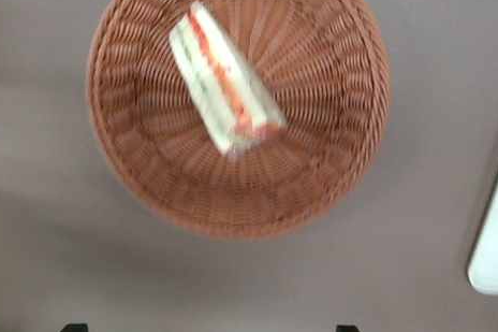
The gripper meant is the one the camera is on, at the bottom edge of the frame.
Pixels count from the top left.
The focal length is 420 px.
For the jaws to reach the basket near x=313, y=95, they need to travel 8.5 cm right, 11.2 cm up and 29.8 cm forward.
